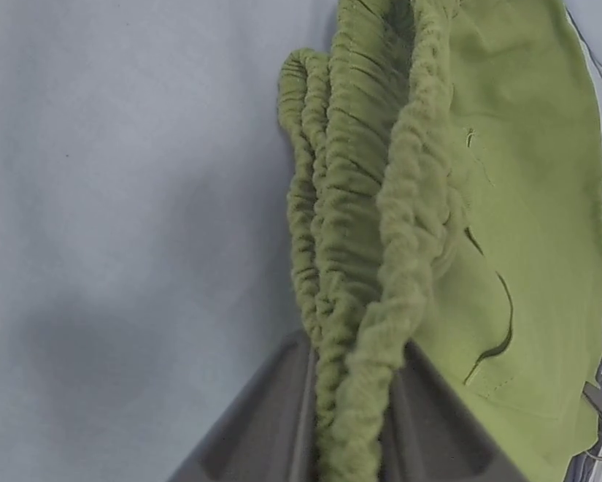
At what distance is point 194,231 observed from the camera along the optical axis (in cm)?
10.6

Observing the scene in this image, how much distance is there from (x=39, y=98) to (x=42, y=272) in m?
0.041

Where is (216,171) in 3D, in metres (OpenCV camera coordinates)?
(-0.025, -0.019, 0.108)

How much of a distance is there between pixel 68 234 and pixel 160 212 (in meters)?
0.024

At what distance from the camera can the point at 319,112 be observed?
10.2cm

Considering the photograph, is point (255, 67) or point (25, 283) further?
point (255, 67)

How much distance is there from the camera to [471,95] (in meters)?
0.145

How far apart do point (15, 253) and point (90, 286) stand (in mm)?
20

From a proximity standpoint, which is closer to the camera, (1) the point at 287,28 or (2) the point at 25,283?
(2) the point at 25,283

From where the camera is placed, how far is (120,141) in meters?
0.090

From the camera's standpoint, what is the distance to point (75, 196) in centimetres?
8.6

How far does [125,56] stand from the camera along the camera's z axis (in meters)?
0.087

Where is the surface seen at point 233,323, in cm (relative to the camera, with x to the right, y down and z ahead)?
(-2.0, 2.5, 11.7)

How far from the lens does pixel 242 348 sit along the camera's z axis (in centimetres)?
11.9

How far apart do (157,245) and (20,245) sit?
34 mm

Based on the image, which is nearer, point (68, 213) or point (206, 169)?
point (68, 213)

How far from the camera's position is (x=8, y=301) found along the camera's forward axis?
0.260 ft

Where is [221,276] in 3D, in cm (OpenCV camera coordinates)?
(-2.3, 1.1, 11.2)

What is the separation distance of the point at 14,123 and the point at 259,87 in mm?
70

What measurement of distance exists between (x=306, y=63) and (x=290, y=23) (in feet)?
0.071

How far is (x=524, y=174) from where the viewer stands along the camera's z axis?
18.1 cm
